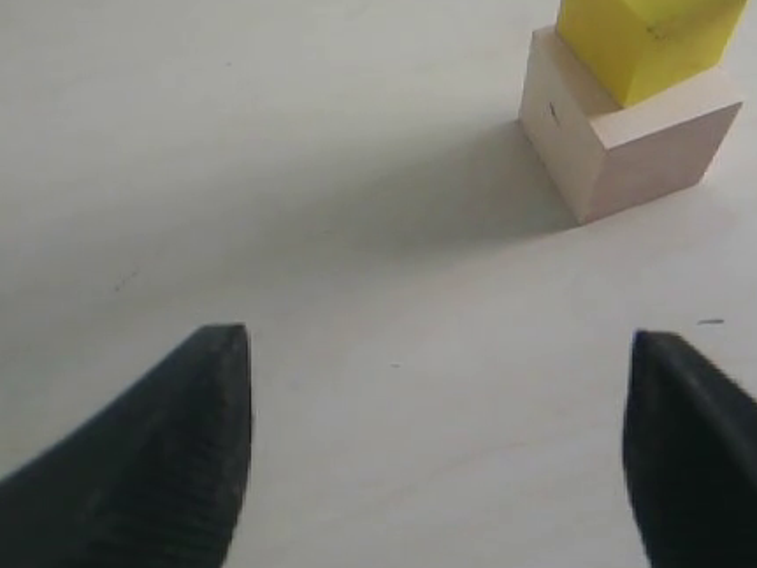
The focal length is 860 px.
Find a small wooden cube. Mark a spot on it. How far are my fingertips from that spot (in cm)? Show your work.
Where the fingertips would meet: pixel (450, 392), depth ≈ 12.0 cm
Small wooden cube: pixel (615, 157), depth ≈ 42.1 cm
Ahead = object depth - fingertip depth = 42.1 - 12.0 = 30.1 cm
Right of the fingertips ≈ 8.5 cm
Down from the fingertips ≈ -3.4 cm
Distance = √(ahead² + right² + down²) = √(30.1² + 8.5² + (-3.4)²) = 31.5 cm
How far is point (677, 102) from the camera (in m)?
0.425
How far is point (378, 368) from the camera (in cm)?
42.8
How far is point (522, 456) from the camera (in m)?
0.407
